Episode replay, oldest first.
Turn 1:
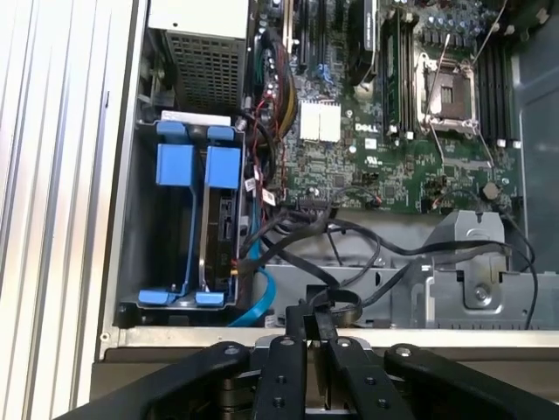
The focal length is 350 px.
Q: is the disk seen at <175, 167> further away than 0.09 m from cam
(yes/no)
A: yes
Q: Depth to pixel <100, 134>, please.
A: about 0.364 m
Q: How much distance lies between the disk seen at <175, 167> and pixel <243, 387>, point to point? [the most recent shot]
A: about 0.155 m
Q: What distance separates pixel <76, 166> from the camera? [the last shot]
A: about 0.354 m
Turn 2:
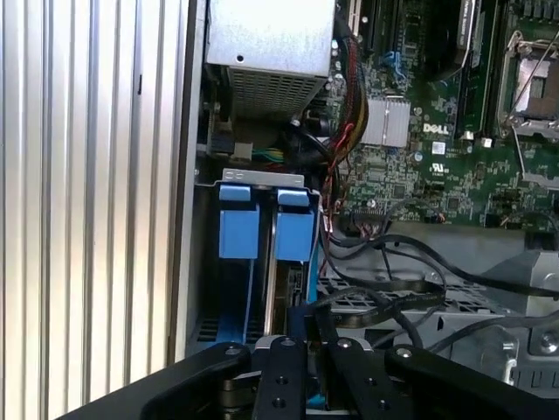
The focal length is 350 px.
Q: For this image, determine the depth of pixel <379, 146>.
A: about 0.330 m
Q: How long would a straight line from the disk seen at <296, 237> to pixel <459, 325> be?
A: about 0.170 m
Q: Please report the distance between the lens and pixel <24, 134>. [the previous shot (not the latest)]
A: about 0.350 m
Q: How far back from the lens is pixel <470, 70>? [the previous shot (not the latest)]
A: about 0.420 m
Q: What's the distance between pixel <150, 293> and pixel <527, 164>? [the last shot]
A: about 0.400 m
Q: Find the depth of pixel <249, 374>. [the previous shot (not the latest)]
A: about 0.094 m
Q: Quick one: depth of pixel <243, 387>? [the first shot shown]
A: about 0.093 m
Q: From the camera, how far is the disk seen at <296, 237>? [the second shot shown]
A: about 0.190 m
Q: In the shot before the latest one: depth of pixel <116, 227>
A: about 0.195 m
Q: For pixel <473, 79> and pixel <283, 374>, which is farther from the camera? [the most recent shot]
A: pixel <473, 79>
